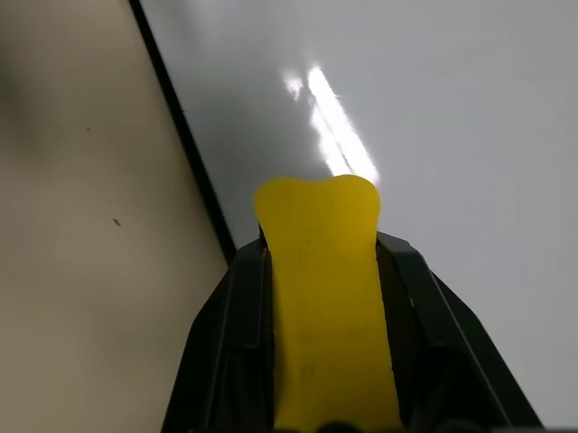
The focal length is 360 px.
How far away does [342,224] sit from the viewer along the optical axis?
9.0cm

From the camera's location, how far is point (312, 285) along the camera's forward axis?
84 mm

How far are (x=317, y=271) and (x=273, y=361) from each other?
0.023 metres

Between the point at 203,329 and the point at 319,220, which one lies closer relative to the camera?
the point at 203,329

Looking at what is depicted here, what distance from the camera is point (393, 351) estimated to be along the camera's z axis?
0.244ft

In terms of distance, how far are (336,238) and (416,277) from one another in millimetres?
22

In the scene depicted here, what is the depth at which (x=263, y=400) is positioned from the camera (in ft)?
0.214

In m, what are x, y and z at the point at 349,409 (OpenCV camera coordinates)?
(0.013, 0.039, 0.072)

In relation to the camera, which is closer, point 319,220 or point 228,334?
point 228,334

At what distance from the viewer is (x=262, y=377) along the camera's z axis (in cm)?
6.2

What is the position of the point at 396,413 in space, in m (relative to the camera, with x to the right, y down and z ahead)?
(0.023, 0.040, 0.072)

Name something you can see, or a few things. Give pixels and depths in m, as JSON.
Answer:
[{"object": "yellow eraser", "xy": [325, 271], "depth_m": 0.085}]

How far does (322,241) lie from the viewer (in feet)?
0.289

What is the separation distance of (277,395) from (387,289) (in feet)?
0.107

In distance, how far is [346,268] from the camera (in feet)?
0.280

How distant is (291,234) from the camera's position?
89 millimetres
